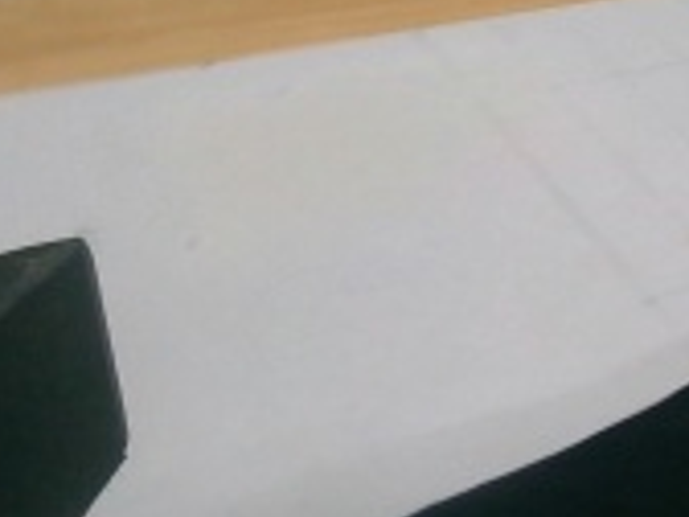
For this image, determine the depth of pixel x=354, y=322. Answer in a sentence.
The z-distance from the camera to pixel x=354, y=322 is 9.2 in.
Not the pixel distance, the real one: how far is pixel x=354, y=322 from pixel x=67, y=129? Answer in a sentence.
The real-world distance between pixel x=354, y=322 and pixel x=67, y=129 is approximately 4.5 in.
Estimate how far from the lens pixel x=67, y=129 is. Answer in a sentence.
The distance from the camera to pixel x=67, y=129 is 11.3 in.
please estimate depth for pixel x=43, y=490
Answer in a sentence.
The distance from the camera to pixel x=43, y=490 is 3.2 in.
